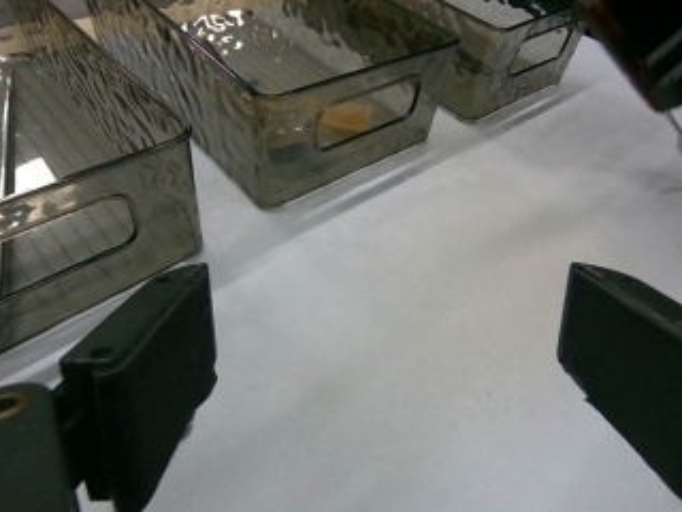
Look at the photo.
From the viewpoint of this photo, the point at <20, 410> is 0.062 metres away.
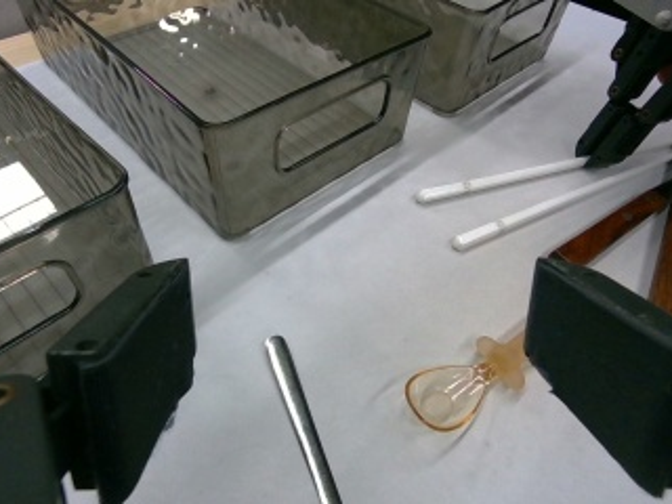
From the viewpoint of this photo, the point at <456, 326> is 0.227 metres away.
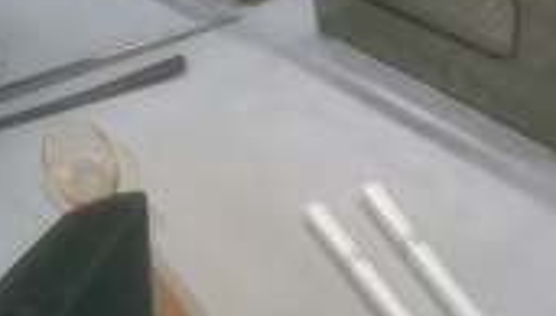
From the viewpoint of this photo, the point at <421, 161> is 0.270 metres away.
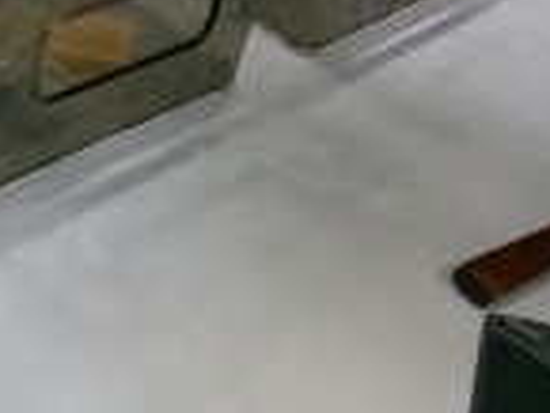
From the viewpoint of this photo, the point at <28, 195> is 0.274 metres away.
